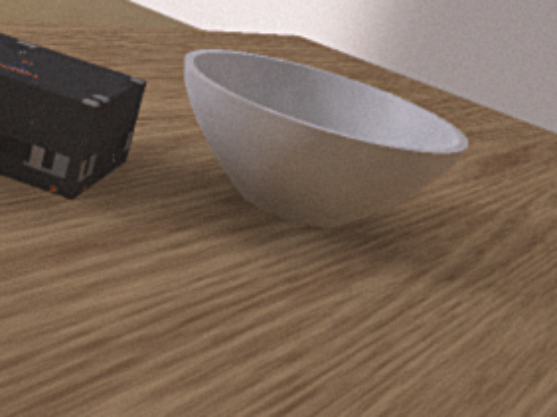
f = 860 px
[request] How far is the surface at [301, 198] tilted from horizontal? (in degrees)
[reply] approx. 46 deg
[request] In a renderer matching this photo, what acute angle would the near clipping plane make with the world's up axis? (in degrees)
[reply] approx. 19 deg
